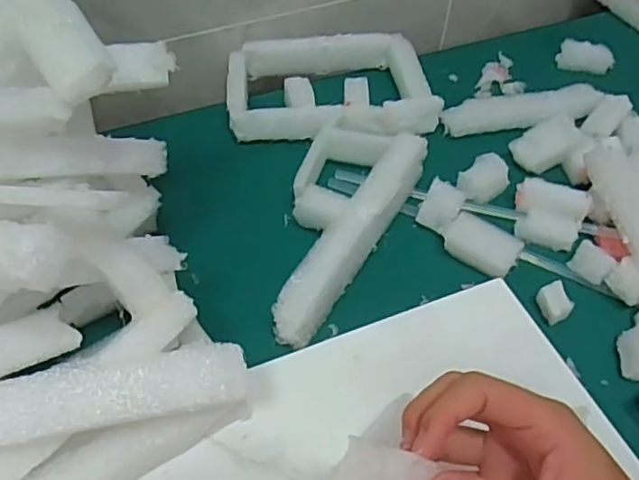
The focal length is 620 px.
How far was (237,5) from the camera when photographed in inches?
22.74

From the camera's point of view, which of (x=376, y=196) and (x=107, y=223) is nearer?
(x=107, y=223)

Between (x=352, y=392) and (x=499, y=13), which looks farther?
(x=499, y=13)

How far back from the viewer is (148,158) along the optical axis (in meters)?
0.380

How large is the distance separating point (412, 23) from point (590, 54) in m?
0.180

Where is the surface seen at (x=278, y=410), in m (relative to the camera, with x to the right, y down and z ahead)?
(-0.025, 0.105, 0.384)

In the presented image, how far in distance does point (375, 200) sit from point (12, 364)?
10.22 inches

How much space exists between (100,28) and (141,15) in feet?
0.122

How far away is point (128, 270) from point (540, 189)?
0.321 metres

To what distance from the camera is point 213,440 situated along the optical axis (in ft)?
1.219

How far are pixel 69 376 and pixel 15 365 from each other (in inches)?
0.97

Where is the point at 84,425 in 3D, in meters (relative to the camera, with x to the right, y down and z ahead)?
(-0.111, 0.087, 0.293)

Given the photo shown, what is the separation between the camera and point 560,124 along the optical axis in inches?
20.18

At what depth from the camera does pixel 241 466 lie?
14.31 inches

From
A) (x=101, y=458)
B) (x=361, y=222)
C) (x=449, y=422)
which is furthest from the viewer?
(x=361, y=222)

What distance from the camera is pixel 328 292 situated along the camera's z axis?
16.65 inches

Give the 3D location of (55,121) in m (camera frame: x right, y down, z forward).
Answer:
(-0.132, -0.059, 0.310)

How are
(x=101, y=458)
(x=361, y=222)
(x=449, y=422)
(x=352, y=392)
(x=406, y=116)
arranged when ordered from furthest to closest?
(x=406, y=116) → (x=361, y=222) → (x=352, y=392) → (x=101, y=458) → (x=449, y=422)

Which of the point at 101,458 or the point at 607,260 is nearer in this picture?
the point at 101,458

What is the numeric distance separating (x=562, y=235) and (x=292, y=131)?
0.235 meters

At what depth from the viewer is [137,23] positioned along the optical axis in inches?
21.57

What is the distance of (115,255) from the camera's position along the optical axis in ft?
1.099

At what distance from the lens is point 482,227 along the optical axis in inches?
18.15
